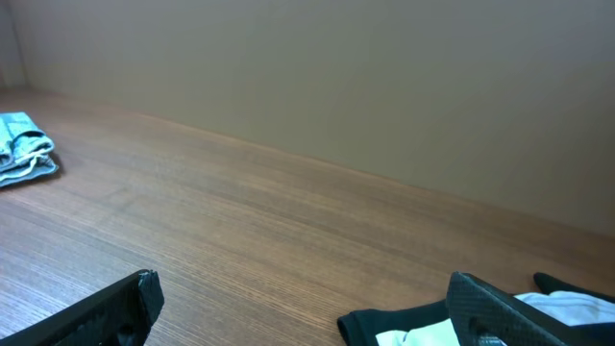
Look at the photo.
Q1. Tell me how far into the scene the surface at (174, 151) sits, measured from the camera. In centimetres, please.
A1. 60.1 centimeters

Q2. What depth would a depth sensor at the camera report for the surface at (235, 132) (centimetres)?
A2. 69.6 centimeters

Q3. Next, the distance between the surface at (235, 132) and the surface at (380, 34). In centimetres, please.
A3. 35.9 centimeters

